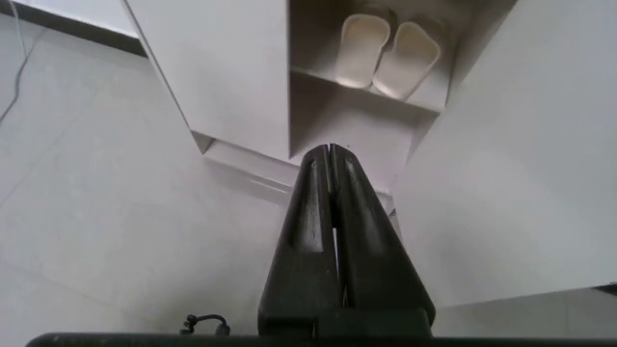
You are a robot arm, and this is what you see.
Tell me how far into the scene the spot at (x=482, y=326) sits, measured from the camera. In m, please. About 0.718 meters
Tell me the distance from the camera to the spot at (x=384, y=21). In m, please. About 0.538 meters
distance camera the spot at (x=455, y=331)
In m, please. About 0.709 meters
